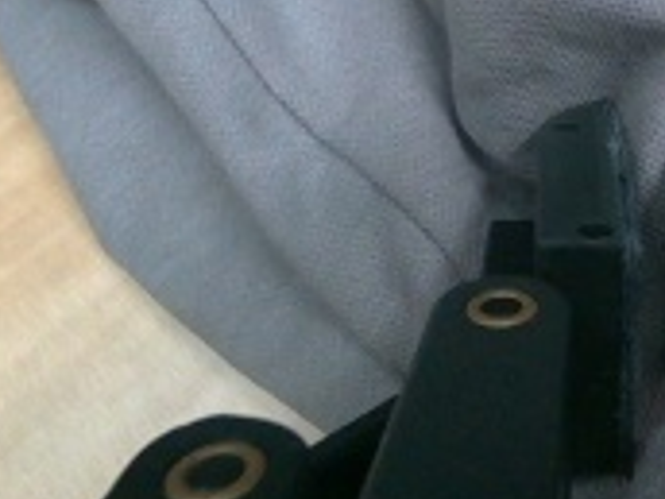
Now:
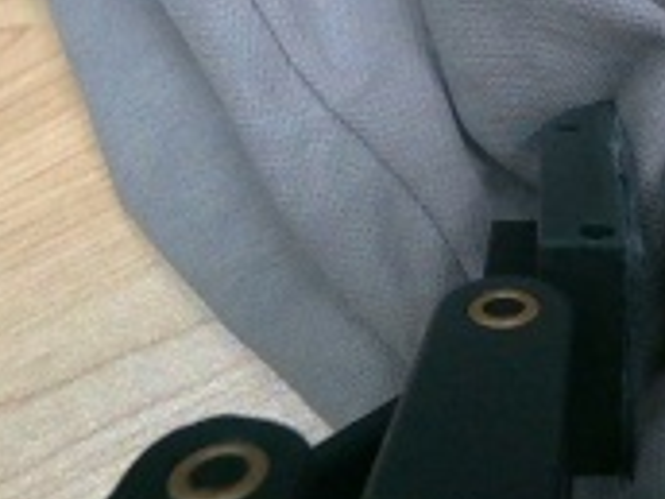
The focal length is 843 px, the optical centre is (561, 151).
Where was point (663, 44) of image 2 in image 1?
moved
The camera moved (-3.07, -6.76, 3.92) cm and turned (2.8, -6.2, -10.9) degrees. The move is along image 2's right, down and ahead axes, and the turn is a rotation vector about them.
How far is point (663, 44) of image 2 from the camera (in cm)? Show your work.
In image 1: it moved, so can't triangulate
Estimated depth ~ 9.4 cm
